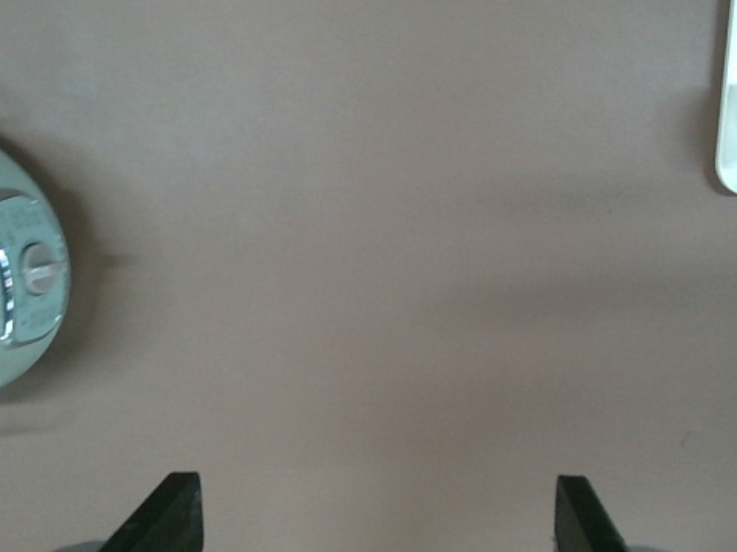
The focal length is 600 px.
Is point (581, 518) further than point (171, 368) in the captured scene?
No

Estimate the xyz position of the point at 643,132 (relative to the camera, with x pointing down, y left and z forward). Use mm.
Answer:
(-133, -254, 538)

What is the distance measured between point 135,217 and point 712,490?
0.645 meters

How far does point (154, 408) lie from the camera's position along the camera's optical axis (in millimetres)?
599

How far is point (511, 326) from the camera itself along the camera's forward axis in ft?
1.892

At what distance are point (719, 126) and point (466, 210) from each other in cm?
24.7

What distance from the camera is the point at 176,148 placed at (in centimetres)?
54.8

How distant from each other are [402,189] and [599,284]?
212 millimetres

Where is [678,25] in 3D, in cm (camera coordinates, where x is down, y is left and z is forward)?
(-22.6, -27.9, 51.9)

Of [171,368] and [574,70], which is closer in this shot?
[574,70]

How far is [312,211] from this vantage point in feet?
1.828

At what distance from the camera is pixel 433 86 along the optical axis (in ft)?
1.748

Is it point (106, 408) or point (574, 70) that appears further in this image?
point (106, 408)

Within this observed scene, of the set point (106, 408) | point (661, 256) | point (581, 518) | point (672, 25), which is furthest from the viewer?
point (106, 408)

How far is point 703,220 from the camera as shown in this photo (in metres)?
0.554

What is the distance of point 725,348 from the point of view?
57.9 cm

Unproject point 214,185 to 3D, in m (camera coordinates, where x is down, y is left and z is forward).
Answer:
(-0.082, 0.137, 0.554)

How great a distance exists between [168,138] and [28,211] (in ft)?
0.415

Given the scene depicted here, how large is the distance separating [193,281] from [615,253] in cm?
40.0

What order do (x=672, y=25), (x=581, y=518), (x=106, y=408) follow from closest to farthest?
1. (x=581, y=518)
2. (x=672, y=25)
3. (x=106, y=408)

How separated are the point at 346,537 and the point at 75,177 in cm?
43.7

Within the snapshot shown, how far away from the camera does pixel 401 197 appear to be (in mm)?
553

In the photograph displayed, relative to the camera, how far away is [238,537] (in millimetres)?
626
